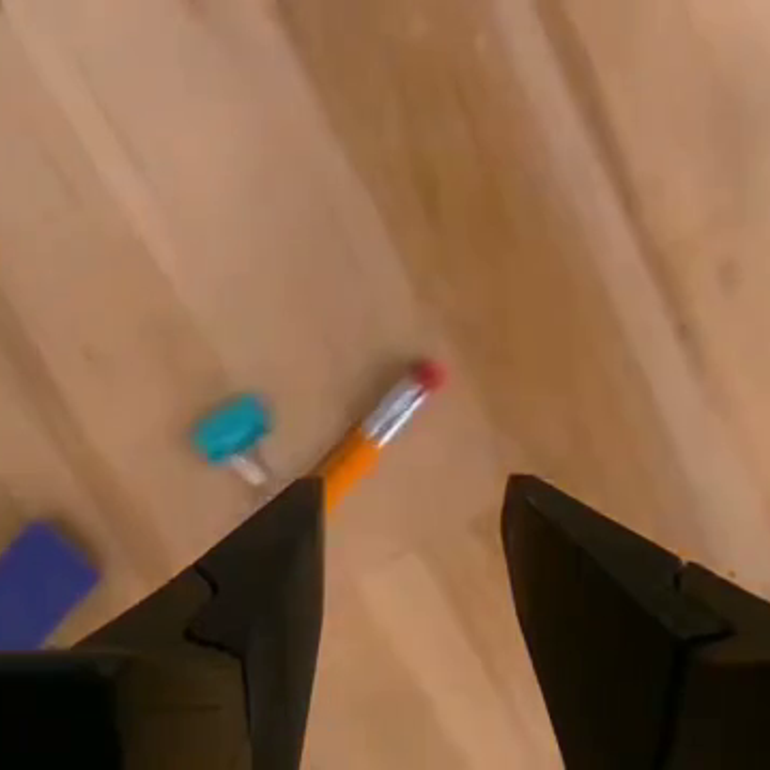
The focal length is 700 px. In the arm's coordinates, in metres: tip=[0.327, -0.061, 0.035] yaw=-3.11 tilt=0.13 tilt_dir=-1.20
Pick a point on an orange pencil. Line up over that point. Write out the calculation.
Orange pencil: pixel (388, 418)
Going straight down, the gripper lands at: (416, 425)
Error right in the picture ≈ -0.006 m
Error up in the picture ≈ 0.002 m
Picture right, in the arm's axes = (cos(yaw), sin(yaw)) = (cos(-3.11), sin(-3.11)) = (-1.000, -0.032)
Picture up, in the arm's axes = (-sin(yaw), cos(yaw)) = (0.032, -1.000)
Move = error right · picture right + error up · picture up = -0.006 · (-1.000, -0.032) + 0.002 · (0.032, -1.000) = (0.006, -0.002) m
Goal = tip + move = (0.327, -0.061) + (0.006, -0.002) = (0.333, -0.063) m
Distance to move = √(0.006² + (-0.002)²) = 0.006 m
Lined up before the move (within 0.02 m)? 0.006 < 0.02, so yes
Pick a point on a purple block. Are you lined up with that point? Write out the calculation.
Purple block: pixel (11, 589)
Going straight down, the gripper lands at: (416, 425)
Error right in the picture ≈ -0.090 m
Error up in the picture ≈ -0.037 m
Picture right, in the arm's axes = (cos(yaw), sin(yaw)) = (cos(-3.11), sin(-3.11)) = (-1.000, -0.032)
Picture up, in the arm's axes = (-sin(yaw), cos(yaw)) = (0.032, -1.000)
Move = error right · picture right + error up · picture up = -0.090 · (-1.000, -0.032) + (-0.037) · (0.032, -1.000) = (0.089, 0.040) m
Goal = tip + move = (0.327, -0.061) + (0.089, 0.040) = (0.416, -0.021) m
Distance to move = √(0.089² + 0.040²) = 0.098 m
Lined up (within 0.02 m)? 0.098 ≥ 0.02, so no
